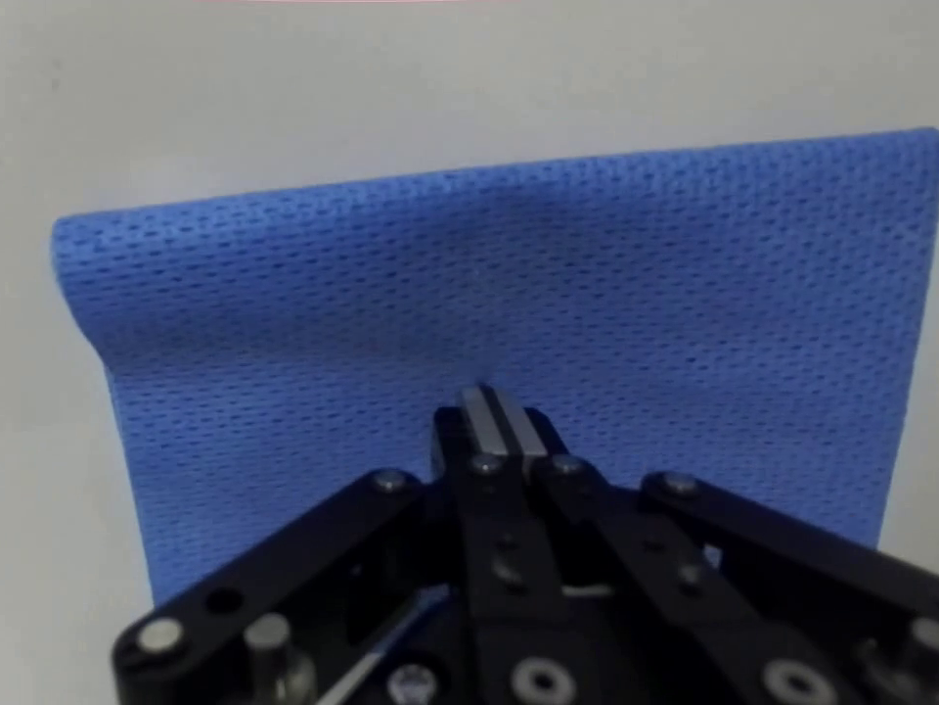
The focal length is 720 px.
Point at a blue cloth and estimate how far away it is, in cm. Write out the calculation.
Position in the image: (675, 290)
Edge pixels: (113, 401), (917, 334)
Apparent size = √((917 − 113)² + (401 − 334)²) = 807 px
Actual size ≈ 18.8 cm
Depth = focal length × actual size ÷ apparent size = 720 × 18.8 ÷ 807 = 16.8 cm
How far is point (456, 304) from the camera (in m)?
0.159
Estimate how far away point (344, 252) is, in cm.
15.1
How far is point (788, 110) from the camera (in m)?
0.164
